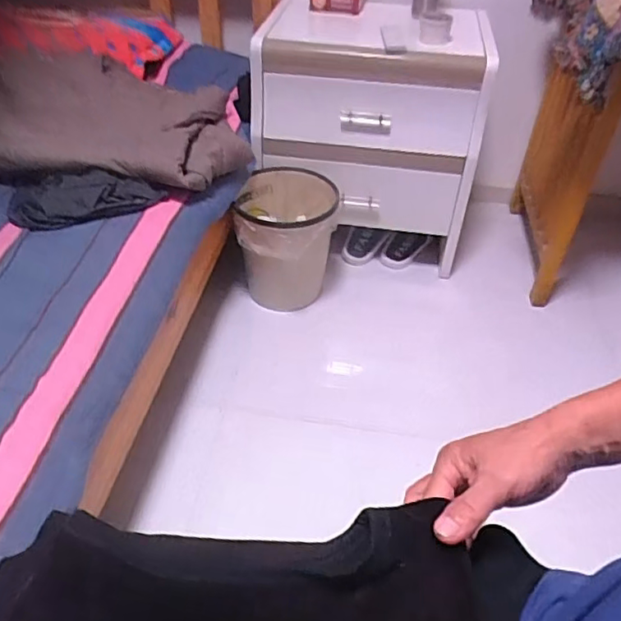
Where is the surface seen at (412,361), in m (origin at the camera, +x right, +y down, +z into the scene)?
(0.267, 0.132, 1.494)

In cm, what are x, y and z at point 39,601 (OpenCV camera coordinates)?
(-17.1, 18.3, 35.9)

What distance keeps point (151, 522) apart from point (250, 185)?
0.731 metres

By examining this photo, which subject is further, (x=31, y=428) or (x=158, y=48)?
(x=158, y=48)

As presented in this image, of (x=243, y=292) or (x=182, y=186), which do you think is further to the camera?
(x=243, y=292)

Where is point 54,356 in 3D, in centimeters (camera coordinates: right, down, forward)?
(-32.8, 6.0, 73.2)

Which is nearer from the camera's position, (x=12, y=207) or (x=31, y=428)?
(x=31, y=428)

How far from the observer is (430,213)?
1.341 metres

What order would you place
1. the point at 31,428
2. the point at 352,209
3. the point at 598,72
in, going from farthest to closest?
the point at 352,209
the point at 598,72
the point at 31,428

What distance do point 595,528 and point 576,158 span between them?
101.7 cm

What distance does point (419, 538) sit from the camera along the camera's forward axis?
0.432 meters

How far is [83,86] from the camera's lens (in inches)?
43.72

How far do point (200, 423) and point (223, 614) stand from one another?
0.712m

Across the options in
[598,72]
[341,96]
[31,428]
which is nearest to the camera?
[31,428]

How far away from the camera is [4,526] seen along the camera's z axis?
58.4cm

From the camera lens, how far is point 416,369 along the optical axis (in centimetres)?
150.3

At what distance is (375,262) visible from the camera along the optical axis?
4.729ft

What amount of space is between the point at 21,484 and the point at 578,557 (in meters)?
0.655

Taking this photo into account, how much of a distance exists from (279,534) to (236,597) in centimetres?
72.1

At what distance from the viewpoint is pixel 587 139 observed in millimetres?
1356

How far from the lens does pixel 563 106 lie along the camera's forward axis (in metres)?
1.264

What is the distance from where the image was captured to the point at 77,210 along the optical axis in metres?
0.931

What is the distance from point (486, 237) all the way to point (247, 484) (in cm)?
90.2
